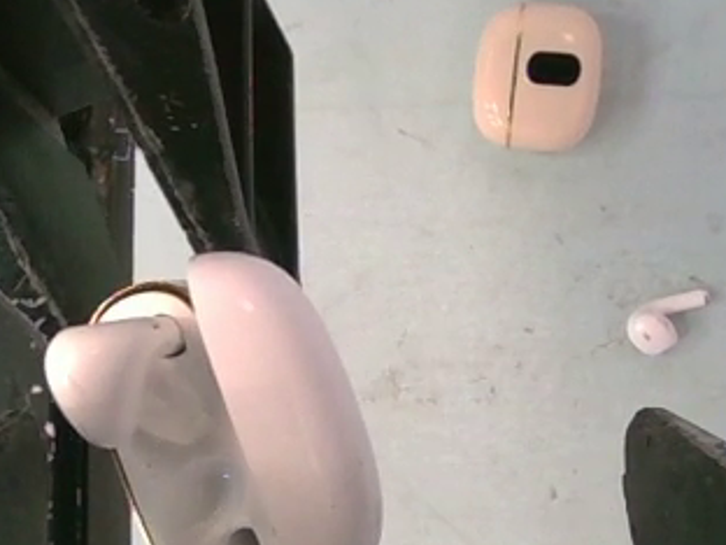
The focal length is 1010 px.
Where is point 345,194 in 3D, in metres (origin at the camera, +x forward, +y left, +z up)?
(0.396, 0.007, 0.030)

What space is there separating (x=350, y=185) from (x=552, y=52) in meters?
0.091

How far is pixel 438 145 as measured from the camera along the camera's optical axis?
0.391 meters

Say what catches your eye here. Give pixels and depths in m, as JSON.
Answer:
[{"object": "white earbud", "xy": [657, 329], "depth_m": 0.358}, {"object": "beige case", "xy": [538, 75], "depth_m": 0.366}]

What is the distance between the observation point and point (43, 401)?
1.340 feet

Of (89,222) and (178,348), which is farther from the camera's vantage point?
(89,222)

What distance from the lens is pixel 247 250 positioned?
158 mm

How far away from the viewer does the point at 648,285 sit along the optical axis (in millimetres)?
371

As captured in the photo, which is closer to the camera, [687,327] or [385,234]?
[687,327]

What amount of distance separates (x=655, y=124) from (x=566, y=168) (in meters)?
0.036

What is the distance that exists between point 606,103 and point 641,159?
0.025 metres

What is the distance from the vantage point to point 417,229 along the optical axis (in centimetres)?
38.9

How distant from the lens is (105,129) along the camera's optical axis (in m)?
0.424

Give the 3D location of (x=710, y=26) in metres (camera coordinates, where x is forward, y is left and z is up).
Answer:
(0.376, -0.128, 0.090)

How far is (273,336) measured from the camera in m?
0.134

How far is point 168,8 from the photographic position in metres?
0.140

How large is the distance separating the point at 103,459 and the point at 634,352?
0.215m

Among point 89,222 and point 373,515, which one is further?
point 89,222
